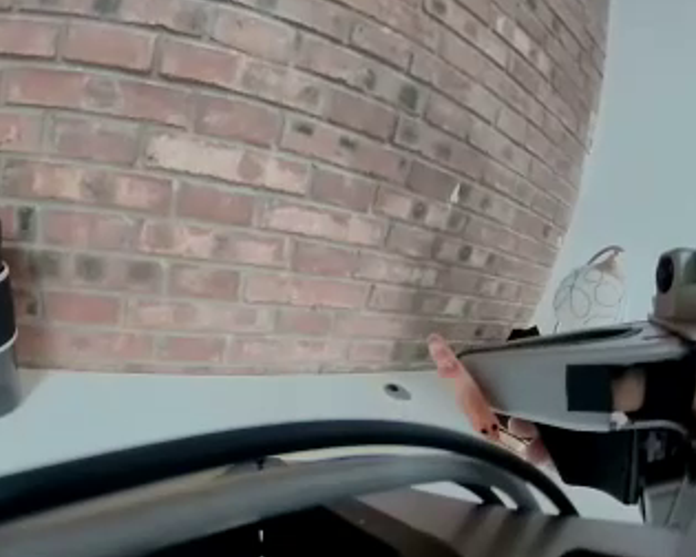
Query: What's the distance from my viewpoint to the shrimp at pixel [458, 381]?
A) 151 centimetres
B) 15 centimetres
C) 70 centimetres
D) 32 centimetres
Result: B
Query: Where along the depth axis is the point at [546, 235], counting from the camera?
A) 133 centimetres
B) 60 centimetres
C) 90 centimetres
Result: C
Query: Tell me the distance from the camera to the point at [74, 20].
A) 25 centimetres
B) 36 centimetres
C) 52 centimetres
D) 17 centimetres
Result: A
Query: At what distance from the camera does the point at [564, 350] appear?
A) 58 centimetres
B) 27 centimetres
C) 13 centimetres
Result: C
